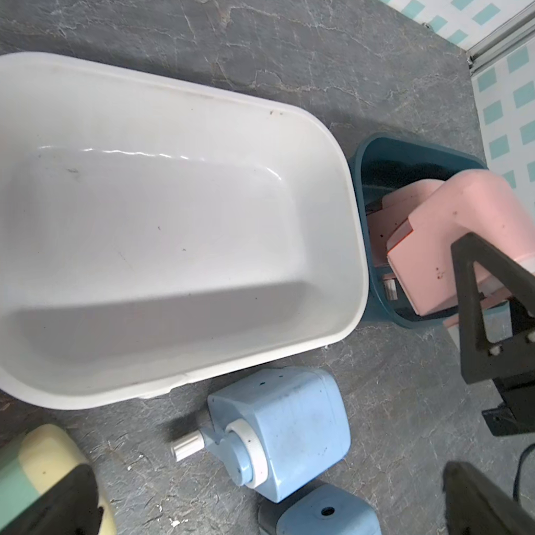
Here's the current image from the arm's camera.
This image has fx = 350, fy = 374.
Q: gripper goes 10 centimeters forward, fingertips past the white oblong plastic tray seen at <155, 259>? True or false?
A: false
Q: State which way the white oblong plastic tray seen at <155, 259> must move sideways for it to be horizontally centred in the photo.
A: right
